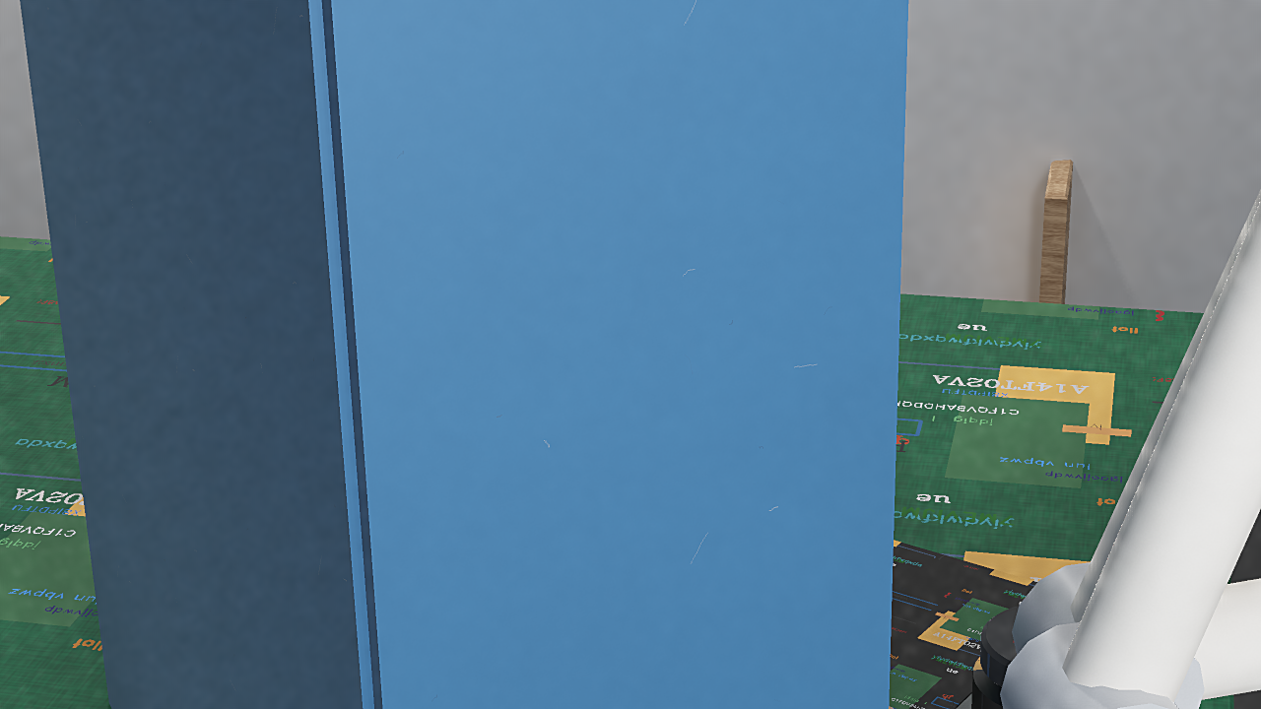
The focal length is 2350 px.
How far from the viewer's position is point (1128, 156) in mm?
3594

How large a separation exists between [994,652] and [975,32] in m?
2.589

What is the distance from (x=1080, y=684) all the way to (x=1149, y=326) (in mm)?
719

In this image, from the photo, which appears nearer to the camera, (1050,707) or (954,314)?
(1050,707)

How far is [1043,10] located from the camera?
11.417 ft

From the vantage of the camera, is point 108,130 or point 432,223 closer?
point 432,223

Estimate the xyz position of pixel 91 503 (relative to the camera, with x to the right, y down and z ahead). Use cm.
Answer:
(-24.7, 6.8, 107.7)

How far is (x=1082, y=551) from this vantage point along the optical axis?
1.262m

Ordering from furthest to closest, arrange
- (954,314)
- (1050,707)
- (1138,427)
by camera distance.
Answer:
(954,314), (1138,427), (1050,707)

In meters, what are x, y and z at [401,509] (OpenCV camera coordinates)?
(-0.064, 0.043, 0.654)

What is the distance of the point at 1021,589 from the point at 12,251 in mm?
857

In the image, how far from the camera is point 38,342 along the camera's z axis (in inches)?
61.24

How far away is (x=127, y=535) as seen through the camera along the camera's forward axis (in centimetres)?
100.1

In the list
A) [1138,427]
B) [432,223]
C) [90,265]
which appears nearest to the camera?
[432,223]

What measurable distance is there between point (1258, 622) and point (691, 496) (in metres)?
0.313

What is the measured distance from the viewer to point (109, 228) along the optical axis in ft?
2.978

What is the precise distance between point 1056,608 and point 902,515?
384 millimetres

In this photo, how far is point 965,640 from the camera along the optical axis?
1.139 m

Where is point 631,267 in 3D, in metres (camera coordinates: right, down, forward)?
(0.000, -0.024, 0.657)

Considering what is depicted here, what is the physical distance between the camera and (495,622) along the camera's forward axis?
68.1 centimetres

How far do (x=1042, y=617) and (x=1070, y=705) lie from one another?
76mm

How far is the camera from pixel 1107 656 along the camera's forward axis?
851mm
